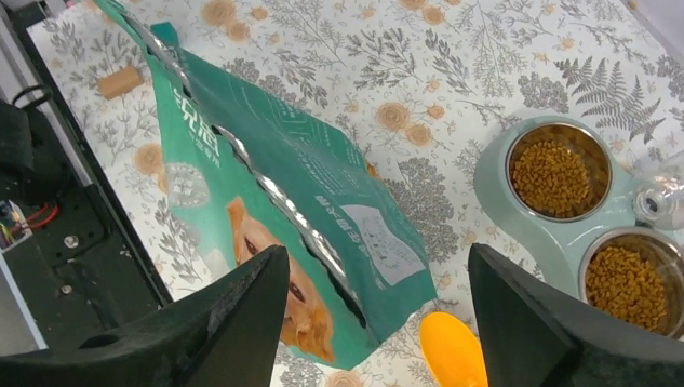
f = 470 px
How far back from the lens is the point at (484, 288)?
0.123 m
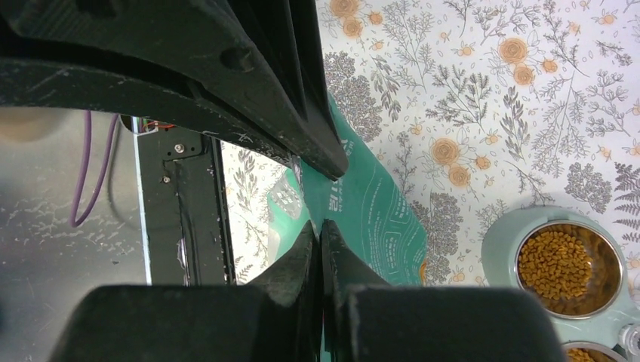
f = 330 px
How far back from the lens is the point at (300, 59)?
0.136 m
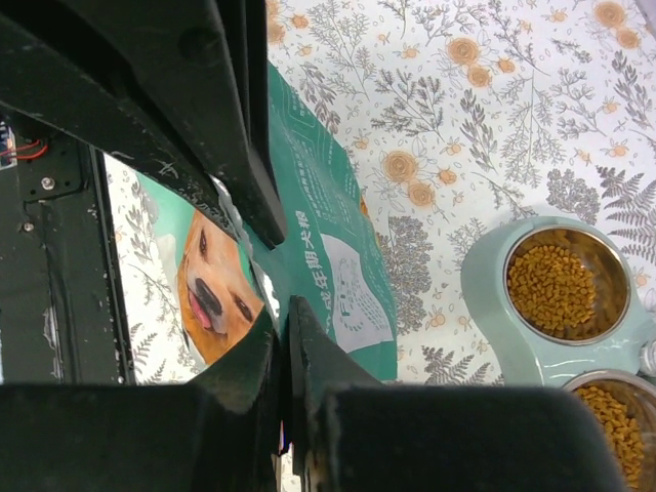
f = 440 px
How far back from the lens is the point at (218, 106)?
0.096 m
